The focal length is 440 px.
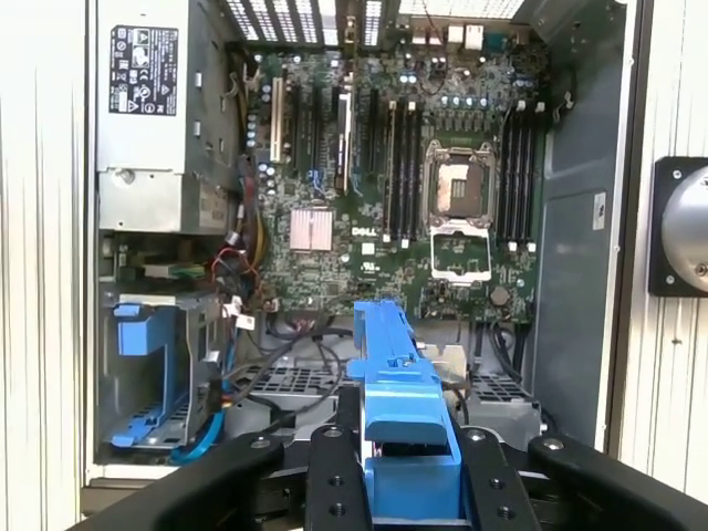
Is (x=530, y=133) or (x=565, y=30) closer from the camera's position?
(x=565, y=30)

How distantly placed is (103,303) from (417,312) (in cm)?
30.8

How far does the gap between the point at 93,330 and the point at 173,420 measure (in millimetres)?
113

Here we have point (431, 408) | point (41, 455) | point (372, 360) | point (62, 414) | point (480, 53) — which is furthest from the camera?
point (41, 455)

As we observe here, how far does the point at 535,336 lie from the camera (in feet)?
1.60

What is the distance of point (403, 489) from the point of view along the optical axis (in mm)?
100

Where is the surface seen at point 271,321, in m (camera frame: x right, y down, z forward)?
(-0.093, 0.057, 0.499)

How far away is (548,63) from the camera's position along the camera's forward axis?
1.537ft

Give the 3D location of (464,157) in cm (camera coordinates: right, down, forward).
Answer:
(12.0, -12.4, 47.7)

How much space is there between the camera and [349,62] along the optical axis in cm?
47.4

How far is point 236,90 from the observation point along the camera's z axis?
43.4cm

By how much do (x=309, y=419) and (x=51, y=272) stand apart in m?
0.36

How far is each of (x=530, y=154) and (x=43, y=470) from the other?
0.68m

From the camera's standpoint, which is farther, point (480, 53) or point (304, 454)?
point (480, 53)

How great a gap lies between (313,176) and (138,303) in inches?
8.57

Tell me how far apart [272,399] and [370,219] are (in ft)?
0.70

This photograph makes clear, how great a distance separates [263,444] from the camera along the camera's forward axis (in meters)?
0.11

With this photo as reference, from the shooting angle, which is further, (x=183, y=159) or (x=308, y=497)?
(x=183, y=159)

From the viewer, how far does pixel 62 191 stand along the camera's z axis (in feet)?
1.68

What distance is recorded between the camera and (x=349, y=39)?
1.401 ft

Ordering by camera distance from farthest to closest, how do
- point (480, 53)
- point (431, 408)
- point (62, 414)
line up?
point (480, 53) → point (62, 414) → point (431, 408)

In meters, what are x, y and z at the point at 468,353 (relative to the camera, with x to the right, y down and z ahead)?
(0.135, 0.096, 0.514)

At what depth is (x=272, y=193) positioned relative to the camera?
1.579 feet
